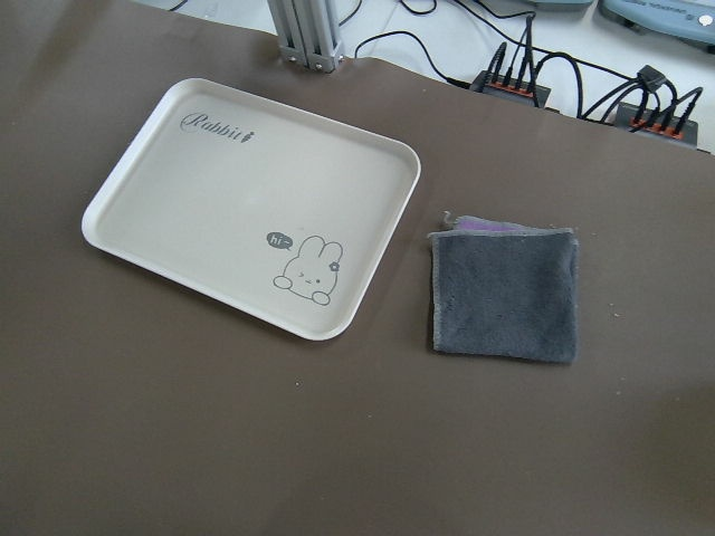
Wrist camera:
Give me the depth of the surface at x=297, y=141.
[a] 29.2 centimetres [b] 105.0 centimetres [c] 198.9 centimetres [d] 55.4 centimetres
d
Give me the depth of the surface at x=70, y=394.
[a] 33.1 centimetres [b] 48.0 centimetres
b
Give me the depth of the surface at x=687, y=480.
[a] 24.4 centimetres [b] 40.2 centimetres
b
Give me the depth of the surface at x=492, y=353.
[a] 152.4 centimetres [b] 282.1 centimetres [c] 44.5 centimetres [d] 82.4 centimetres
c
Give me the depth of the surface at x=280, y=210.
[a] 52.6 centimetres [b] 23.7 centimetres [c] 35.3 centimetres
a
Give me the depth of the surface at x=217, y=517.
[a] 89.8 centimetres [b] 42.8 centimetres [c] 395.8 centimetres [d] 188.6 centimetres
b
